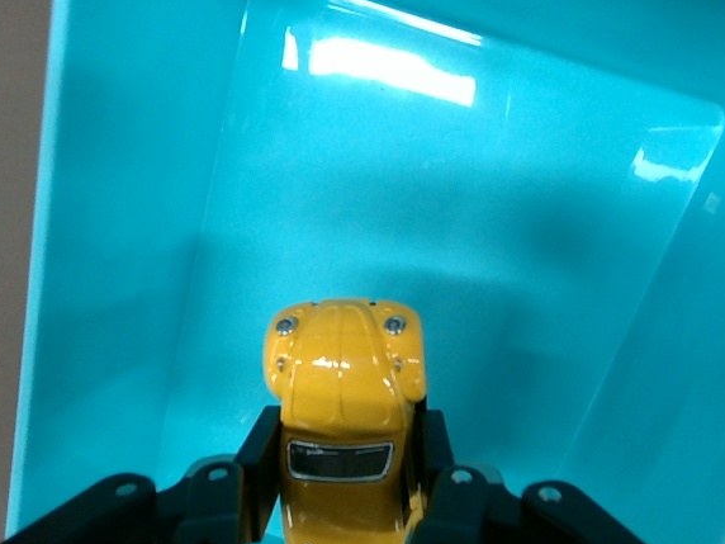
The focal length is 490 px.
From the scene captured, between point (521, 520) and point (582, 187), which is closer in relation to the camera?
point (521, 520)

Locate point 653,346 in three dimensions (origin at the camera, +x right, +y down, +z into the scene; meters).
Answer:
(0.131, 0.034, 0.214)

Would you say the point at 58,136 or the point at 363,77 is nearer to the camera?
the point at 58,136

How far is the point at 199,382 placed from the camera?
28.1cm

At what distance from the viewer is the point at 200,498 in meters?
0.11

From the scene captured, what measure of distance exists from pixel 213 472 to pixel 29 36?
239mm

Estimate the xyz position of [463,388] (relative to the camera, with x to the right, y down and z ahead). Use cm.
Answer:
(5.3, 6.1, 25.8)

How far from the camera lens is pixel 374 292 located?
25.4cm

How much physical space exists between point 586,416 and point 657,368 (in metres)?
0.06

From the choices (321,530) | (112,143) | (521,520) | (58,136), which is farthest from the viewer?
(112,143)

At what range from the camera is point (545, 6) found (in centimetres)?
17.2

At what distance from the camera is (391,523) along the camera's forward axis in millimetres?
133

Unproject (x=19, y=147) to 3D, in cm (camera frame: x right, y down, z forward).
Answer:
(-17.6, -6.4, 25.7)

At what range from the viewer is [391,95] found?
0.23 meters

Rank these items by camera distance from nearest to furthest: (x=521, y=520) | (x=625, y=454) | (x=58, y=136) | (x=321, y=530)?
(x=521, y=520) → (x=321, y=530) → (x=58, y=136) → (x=625, y=454)

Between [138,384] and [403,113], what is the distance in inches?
7.37

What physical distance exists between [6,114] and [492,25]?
242mm

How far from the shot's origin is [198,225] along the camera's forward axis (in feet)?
0.83

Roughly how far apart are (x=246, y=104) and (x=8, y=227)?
0.492 ft

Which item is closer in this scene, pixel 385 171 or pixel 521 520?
pixel 521 520

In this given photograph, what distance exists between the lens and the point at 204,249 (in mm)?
260

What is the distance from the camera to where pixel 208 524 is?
0.09m

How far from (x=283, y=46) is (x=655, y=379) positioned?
225mm
